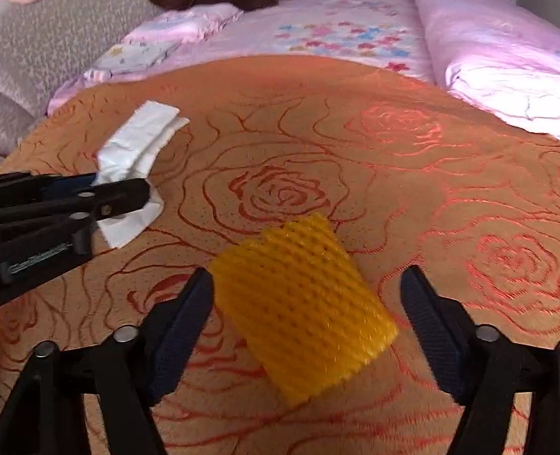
depth at the spot at pixel (85, 172): 0.229 metres
range to the spot at pixel (158, 58): 0.814 metres
larger camera distance the spot at pixel (287, 2) or the spot at pixel (369, 41): the spot at pixel (287, 2)
